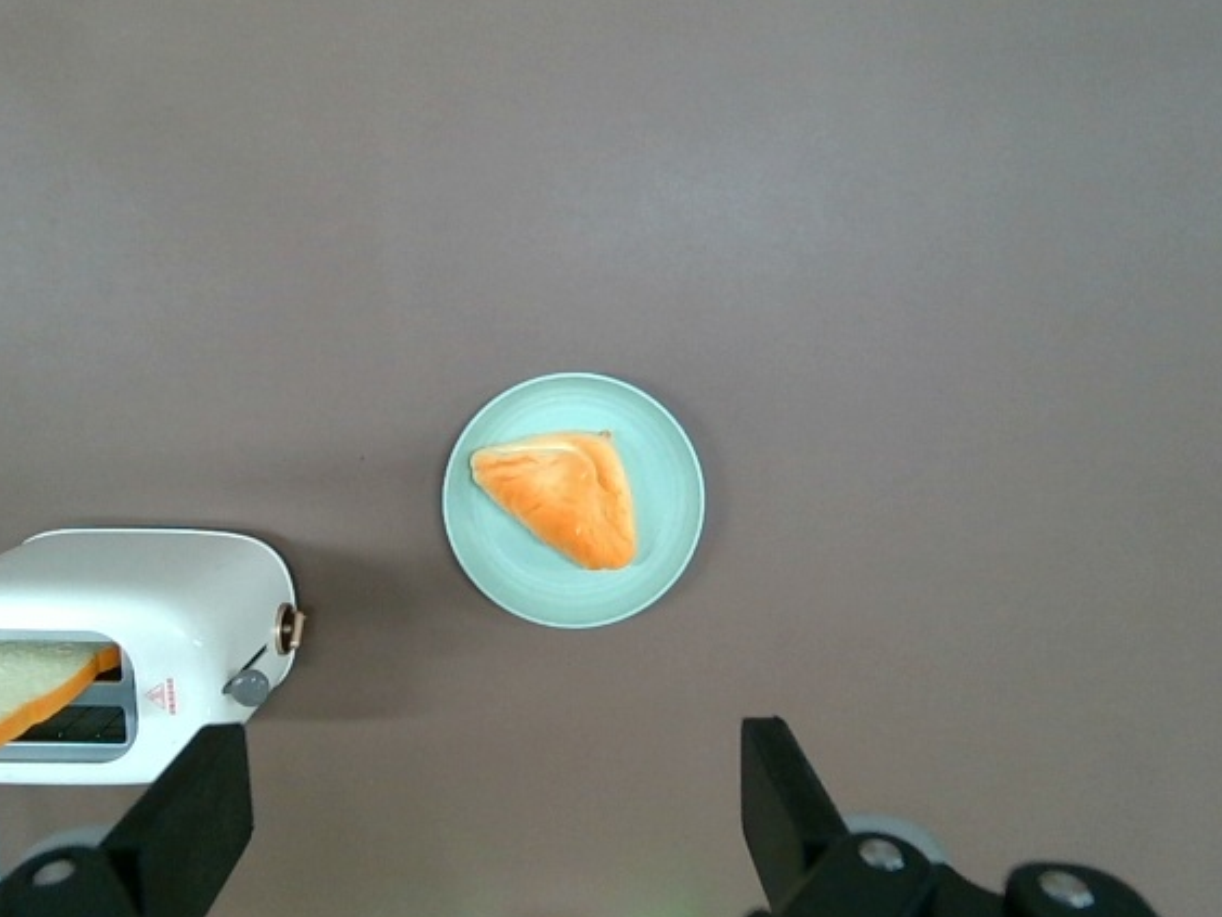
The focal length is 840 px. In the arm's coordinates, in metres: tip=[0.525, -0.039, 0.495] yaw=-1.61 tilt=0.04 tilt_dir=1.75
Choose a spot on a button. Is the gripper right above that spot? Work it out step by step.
Button: pixel (248, 688)
Where the gripper would land: (568, 409)
Offset right in the picture ≈ -0.205 m
Offset up in the picture ≈ -0.162 m
Picture right, in the arm's axes = (cos(yaw), sin(yaw)) = (cos(-1.61), sin(-1.61)) = (-0.039, -0.999)
Picture up, in the arm's axes = (-sin(yaw), cos(yaw)) = (0.999, -0.039)
Move = offset right × picture right + offset up × picture up = -0.205 × (-0.039, -0.999) + (-0.162) × (0.999, -0.039) = (-0.154, 0.211) m
Goal = tip + move = (0.525, -0.039) + (-0.154, 0.211) = (0.371, 0.172) m
Length of the move = √((-0.154)² + 0.211²) = 0.261 m
Lined up (within 0.02 m)? 0.261 ≥ 0.02, so no
